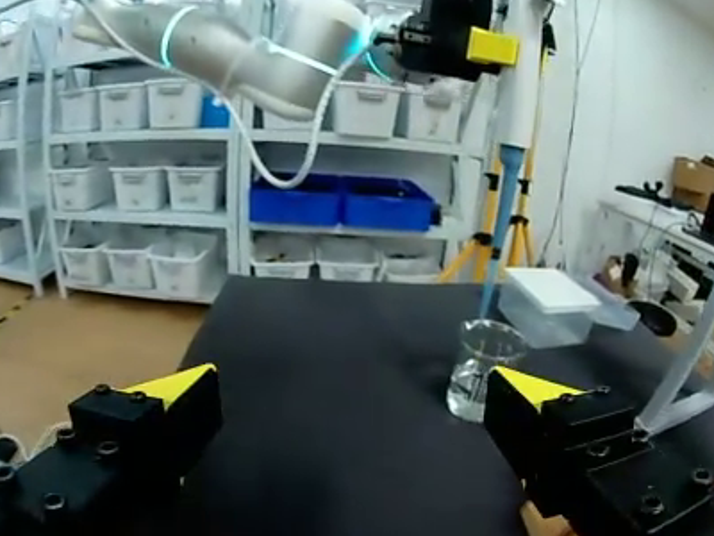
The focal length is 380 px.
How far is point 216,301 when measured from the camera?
0.518 m

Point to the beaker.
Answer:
[486,367]

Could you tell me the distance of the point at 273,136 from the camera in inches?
63.07

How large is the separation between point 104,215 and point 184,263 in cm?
53.7

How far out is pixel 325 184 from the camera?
2073 mm

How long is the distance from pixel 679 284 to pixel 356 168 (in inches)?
99.15

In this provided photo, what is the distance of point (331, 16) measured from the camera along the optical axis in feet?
1.249

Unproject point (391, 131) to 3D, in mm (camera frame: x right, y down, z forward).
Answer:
(153, -596, 1571)

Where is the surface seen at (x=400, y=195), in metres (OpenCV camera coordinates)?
(0.232, -0.382, 1.965)

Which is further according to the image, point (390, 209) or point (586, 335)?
point (390, 209)

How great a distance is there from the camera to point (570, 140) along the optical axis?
2.125m

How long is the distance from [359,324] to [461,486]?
0.891ft

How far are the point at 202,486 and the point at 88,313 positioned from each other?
6.512 feet

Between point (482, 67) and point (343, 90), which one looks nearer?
point (482, 67)

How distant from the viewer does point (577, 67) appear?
1.976 m

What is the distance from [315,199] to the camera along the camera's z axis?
165.3cm

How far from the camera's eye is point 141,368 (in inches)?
54.83

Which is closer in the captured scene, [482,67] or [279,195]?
[482,67]
